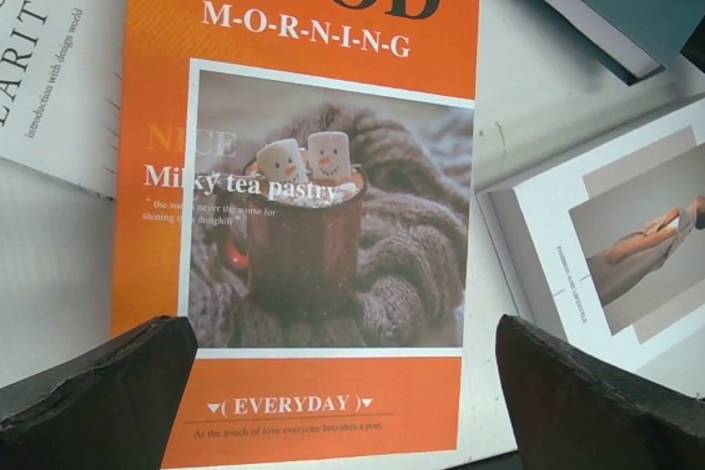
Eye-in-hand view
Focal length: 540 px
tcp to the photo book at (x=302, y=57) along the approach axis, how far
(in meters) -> 0.154 m
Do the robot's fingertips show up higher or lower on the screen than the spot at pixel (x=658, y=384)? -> Higher
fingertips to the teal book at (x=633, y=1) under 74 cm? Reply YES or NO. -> YES
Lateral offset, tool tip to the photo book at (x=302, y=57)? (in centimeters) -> Left: 1.9 cm
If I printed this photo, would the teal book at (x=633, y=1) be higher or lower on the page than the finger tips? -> Higher
